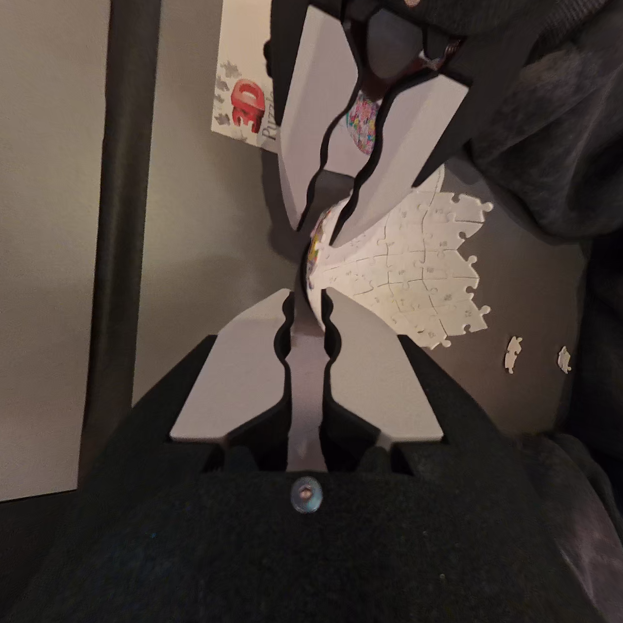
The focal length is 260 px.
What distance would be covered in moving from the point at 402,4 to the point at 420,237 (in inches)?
5.13

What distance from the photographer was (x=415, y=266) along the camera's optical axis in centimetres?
20.9

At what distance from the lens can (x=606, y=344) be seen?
0.370 metres

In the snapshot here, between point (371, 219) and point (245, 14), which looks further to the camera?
point (245, 14)

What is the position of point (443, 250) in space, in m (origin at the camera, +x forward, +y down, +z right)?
(0.198, -0.046, 0.099)

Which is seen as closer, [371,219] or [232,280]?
[371,219]

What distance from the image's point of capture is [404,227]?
7.85 inches

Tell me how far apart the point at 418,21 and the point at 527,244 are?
0.331 meters

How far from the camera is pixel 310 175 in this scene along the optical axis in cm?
13.5

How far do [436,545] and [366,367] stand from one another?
44 millimetres

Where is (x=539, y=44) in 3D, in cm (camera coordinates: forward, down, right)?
(18.0, -18.2, 15.5)

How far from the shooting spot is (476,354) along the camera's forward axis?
307 millimetres

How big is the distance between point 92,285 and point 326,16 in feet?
0.570

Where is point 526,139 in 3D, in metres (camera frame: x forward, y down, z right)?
(0.245, -0.160, 0.201)

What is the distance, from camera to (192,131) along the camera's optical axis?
6.69 inches

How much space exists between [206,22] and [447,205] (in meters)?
0.196

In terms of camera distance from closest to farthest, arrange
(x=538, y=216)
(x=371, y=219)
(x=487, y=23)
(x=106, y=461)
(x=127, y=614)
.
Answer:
1. (x=127, y=614)
2. (x=106, y=461)
3. (x=487, y=23)
4. (x=371, y=219)
5. (x=538, y=216)

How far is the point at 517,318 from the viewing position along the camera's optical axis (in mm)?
334

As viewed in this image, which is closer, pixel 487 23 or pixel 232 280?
pixel 487 23

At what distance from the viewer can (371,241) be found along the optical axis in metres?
0.207

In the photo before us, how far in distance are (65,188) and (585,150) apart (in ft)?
1.462

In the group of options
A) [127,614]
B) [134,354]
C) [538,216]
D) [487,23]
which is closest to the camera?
[127,614]

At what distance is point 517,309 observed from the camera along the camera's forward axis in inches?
13.14
